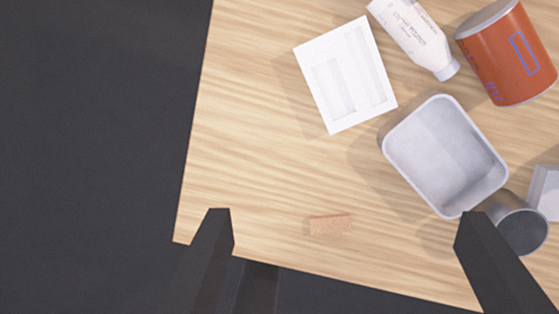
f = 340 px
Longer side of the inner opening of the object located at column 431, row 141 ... 6.2 inches
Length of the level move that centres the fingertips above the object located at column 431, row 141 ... 7.6 inches
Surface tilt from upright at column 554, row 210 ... 90°
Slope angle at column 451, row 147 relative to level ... 0°
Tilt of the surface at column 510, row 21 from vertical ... 81°
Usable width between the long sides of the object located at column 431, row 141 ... 4.1 inches
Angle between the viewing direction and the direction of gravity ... 20°
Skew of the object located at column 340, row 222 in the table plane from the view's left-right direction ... 7°
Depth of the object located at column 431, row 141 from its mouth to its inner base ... 1.4 inches
